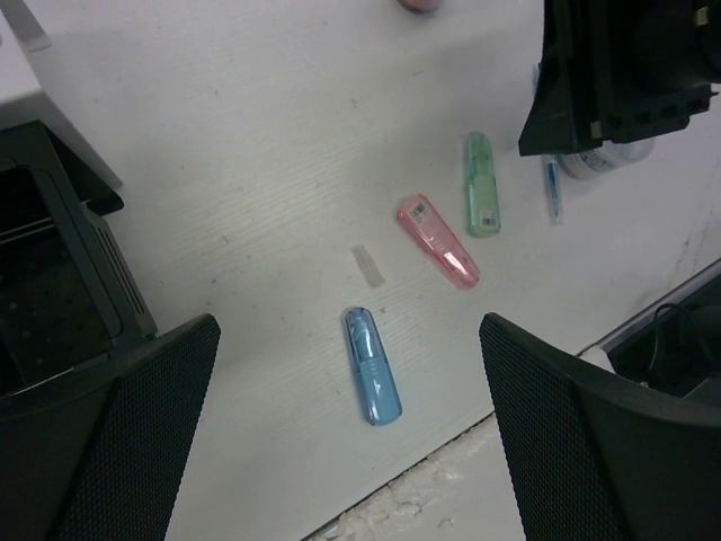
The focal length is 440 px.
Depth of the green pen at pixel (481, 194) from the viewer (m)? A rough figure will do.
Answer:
0.35
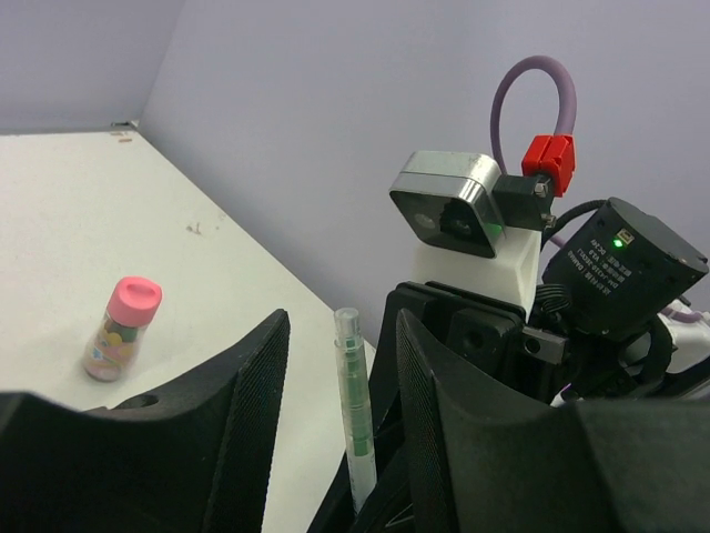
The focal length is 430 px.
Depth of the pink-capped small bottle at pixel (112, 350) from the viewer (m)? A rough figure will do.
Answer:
0.43
